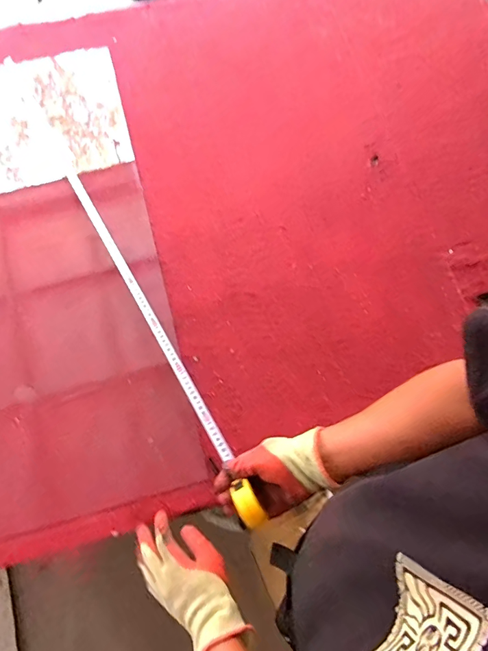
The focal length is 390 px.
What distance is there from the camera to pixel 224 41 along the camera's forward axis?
100.5 cm

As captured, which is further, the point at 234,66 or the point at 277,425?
the point at 234,66

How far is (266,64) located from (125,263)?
648mm

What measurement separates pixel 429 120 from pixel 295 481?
892 mm

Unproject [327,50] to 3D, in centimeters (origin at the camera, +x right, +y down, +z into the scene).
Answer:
(21.2, -69.6, 99.8)

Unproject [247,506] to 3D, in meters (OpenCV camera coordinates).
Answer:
(0.005, 0.259, 0.566)

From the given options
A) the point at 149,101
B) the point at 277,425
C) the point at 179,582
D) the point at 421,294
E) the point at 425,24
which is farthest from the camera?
the point at 425,24

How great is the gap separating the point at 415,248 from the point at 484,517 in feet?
2.268

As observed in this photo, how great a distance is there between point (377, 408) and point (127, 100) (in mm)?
890

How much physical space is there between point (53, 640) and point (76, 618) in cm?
8.6

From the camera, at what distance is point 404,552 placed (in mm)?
303

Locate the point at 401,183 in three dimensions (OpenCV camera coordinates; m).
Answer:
(0.352, -0.318, 0.883)

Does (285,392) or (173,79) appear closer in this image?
(285,392)

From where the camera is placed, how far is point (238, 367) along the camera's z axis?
754 millimetres

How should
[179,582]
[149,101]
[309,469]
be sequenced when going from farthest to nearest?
[149,101]
[179,582]
[309,469]

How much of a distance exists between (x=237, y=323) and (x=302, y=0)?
0.953 metres

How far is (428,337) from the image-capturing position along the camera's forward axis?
0.785m

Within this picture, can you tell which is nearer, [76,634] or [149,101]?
[149,101]

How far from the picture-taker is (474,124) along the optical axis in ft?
3.113

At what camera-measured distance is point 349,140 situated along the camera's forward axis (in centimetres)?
92.2

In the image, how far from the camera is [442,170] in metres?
0.895

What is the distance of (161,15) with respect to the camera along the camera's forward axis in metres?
1.039

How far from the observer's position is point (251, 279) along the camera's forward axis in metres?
0.810
